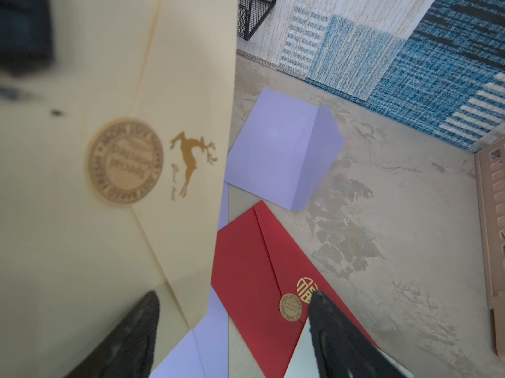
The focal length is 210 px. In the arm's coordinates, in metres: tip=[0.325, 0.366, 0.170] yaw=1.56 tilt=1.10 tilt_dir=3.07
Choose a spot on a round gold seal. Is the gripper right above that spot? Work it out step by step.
Round gold seal: pixel (290, 306)
Spot straight below the gripper: (219, 333)
Gap right in the picture ≈ 0.076 m
Gap up in the picture ≈ 0.025 m
Picture right, in the arm's axes = (cos(yaw), sin(yaw)) = (cos(1.56), sin(1.56)) = (0.011, 1.000)
Picture up, in the arm's axes = (-sin(yaw), cos(yaw)) = (-1.000, 0.011)
Move = gap right * picture right + gap up * picture up = 0.076 * (0.011, 1.000) + 0.025 * (-1.000, 0.011) = (-0.024, 0.076) m
New position = tip + move = (0.325, 0.366) + (-0.024, 0.076) = (0.301, 0.442) m
Length of the move = sqrt((-0.024)^2 + 0.076^2) = 0.080 m
Lined up (within 0.02 m)? 0.080 >= 0.02, so no
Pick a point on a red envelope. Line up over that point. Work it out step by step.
Red envelope: pixel (263, 268)
Spot straight below the gripper: (219, 333)
Gap right in the picture ≈ 0.047 m
Gap up in the picture ≈ 0.061 m
Picture right, in the arm's axes = (cos(yaw), sin(yaw)) = (cos(1.56), sin(1.56)) = (0.011, 1.000)
Picture up, in the arm's axes = (-sin(yaw), cos(yaw)) = (-1.000, 0.011)
Move = gap right * picture right + gap up * picture up = 0.047 * (0.011, 1.000) + 0.061 * (-1.000, 0.011) = (-0.060, 0.048) m
New position = tip + move = (0.325, 0.366) + (-0.060, 0.048) = (0.265, 0.414) m
Length of the move = sqrt((-0.060)^2 + 0.048^2) = 0.077 m
Lined up to begin with (within 0.02 m)? 0.077 >= 0.02, so no
